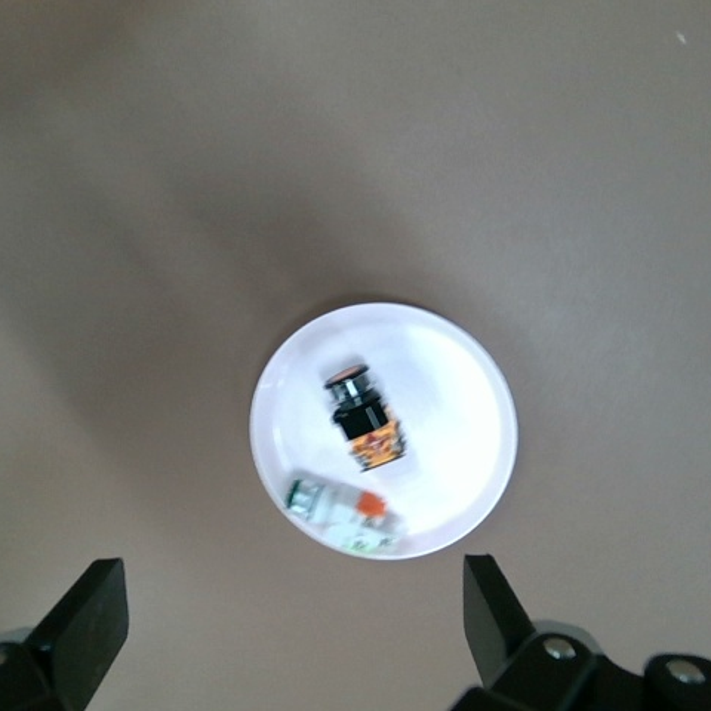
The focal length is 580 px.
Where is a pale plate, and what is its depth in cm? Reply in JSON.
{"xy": [439, 381], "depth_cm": 40.0}
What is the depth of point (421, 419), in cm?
40.8
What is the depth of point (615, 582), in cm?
40.5
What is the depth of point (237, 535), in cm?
45.3
